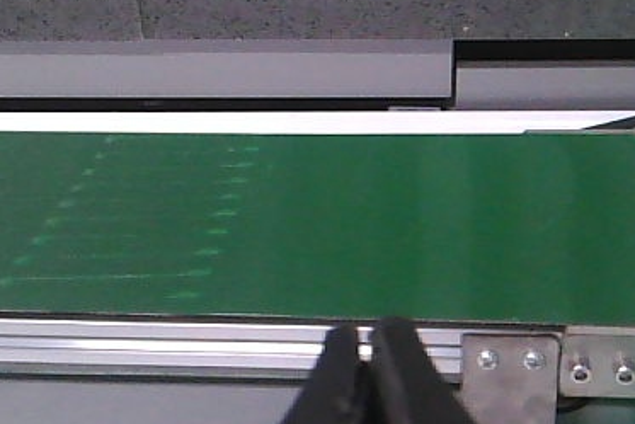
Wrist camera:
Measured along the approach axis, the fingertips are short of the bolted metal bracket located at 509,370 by 15.1 cm.
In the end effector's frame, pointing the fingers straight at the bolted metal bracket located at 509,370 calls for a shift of 4.7 cm right and 10.1 cm down.
